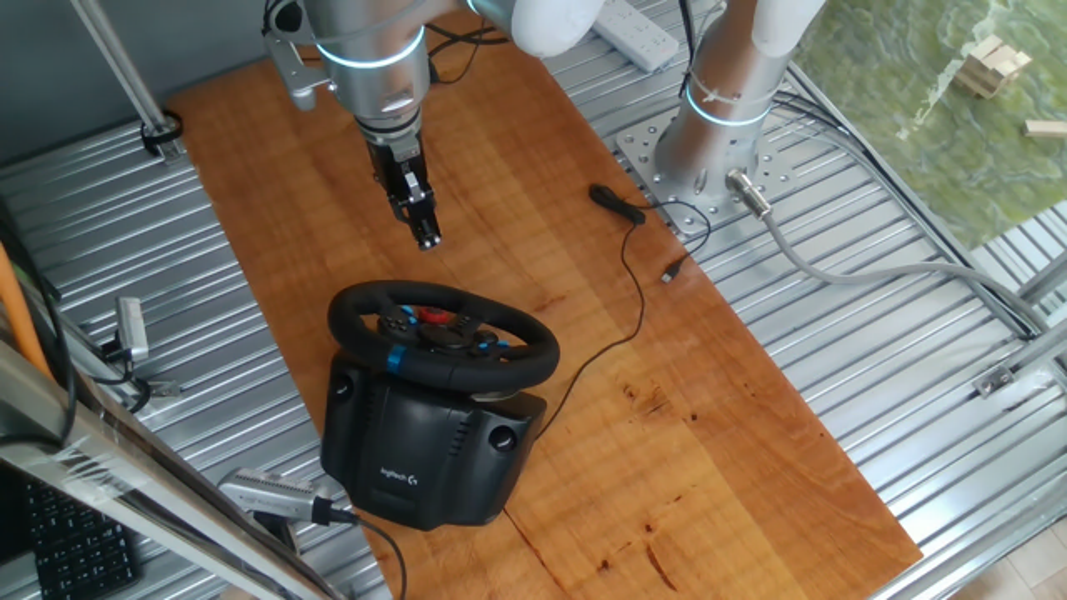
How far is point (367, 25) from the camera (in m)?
0.645
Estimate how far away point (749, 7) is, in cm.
90.9
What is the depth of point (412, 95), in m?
0.740
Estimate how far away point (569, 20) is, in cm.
64.0
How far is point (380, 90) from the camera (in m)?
0.713
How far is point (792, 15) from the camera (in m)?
0.910
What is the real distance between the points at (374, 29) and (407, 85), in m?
0.082
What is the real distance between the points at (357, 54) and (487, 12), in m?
0.120
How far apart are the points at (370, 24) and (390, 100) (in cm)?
9.4
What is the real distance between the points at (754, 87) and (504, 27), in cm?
49.4
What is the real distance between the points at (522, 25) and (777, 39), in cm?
45.2
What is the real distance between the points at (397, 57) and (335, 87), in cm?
7.7
